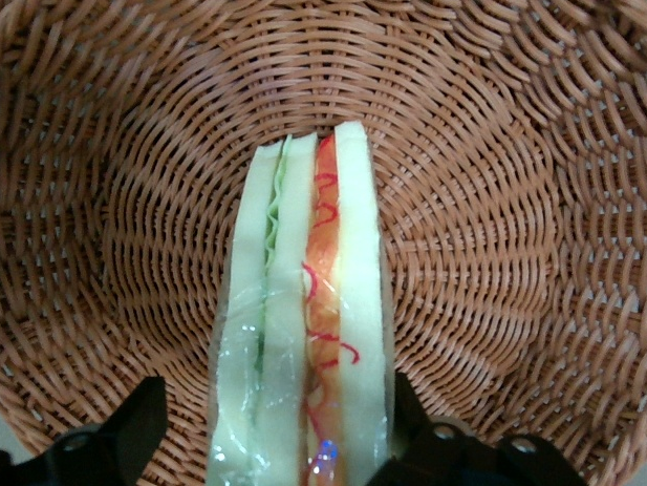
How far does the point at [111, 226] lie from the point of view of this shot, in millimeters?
The depth is 191 mm.
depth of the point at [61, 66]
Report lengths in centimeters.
It's about 15.0 cm away.
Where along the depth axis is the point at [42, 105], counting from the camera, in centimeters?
The point at [42, 105] sits about 15.4 cm away.
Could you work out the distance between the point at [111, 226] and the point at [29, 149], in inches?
Close to 1.8 in.
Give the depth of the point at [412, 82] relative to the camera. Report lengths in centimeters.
Looks like 16.8 cm.
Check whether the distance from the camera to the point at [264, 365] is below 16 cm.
Yes.
